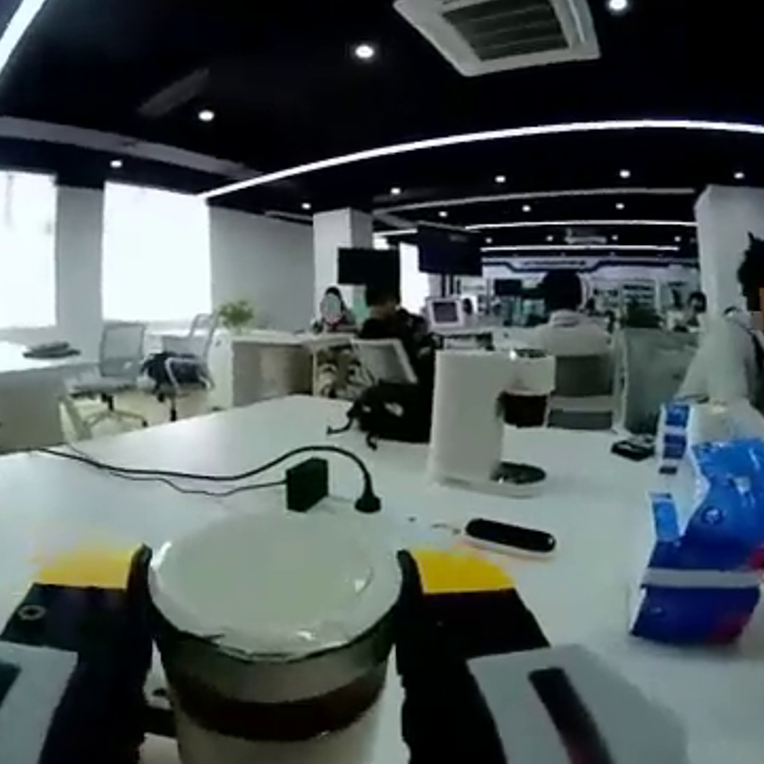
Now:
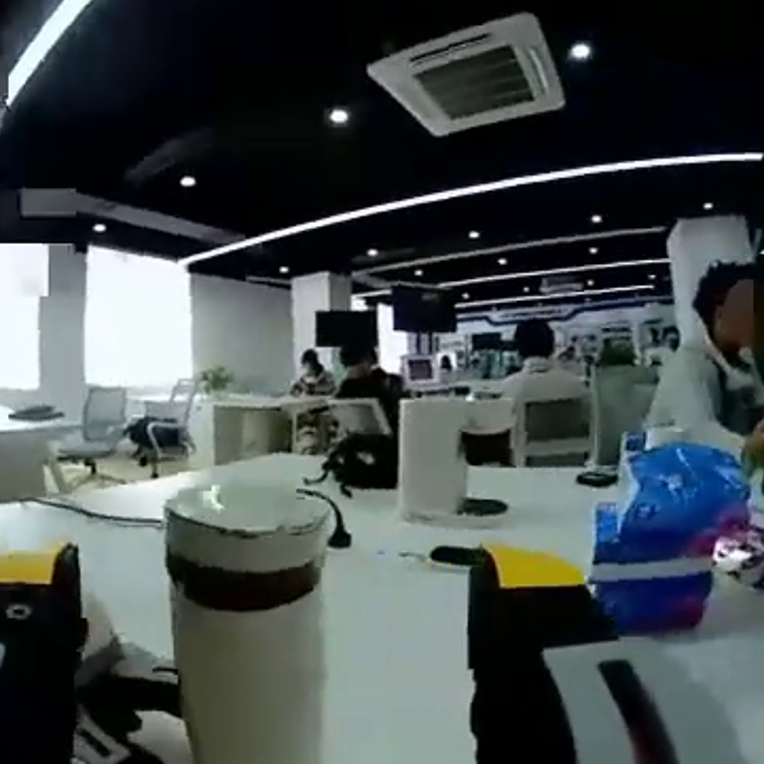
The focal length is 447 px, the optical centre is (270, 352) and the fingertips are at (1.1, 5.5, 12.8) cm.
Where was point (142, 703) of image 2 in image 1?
[147, 726]
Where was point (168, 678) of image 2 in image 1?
[169, 704]
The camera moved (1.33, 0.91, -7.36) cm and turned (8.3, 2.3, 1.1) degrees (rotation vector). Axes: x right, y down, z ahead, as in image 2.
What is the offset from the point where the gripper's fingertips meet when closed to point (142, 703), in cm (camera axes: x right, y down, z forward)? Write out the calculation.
In image 1: (147, 726)
Lens distortion: too large to triangulate
Depth by eye ≈ 21.3 cm
Right of the camera ≈ -8.2 cm
Down from the camera ≈ 22.7 cm
Offset = (right, down, depth) - fingertips = (-8.2, 22.7, 21.3) - (1.1, 5.5, 12.8) = (-9.3, 17.2, 8.5) cm
Is that point where the fingertips would close? no
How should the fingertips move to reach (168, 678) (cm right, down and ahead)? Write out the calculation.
In image 1: (169, 704)
Lens distortion: too large to triangulate
Depth by eye ≈ 22.2 cm
Right of the camera ≈ -6.5 cm
Down from the camera ≈ 20.7 cm
Offset = (right, down, depth) - fingertips = (-6.5, 20.7, 22.2) - (1.1, 5.5, 12.8) = (-7.6, 15.2, 9.4) cm
Is that point where the fingertips would close? no
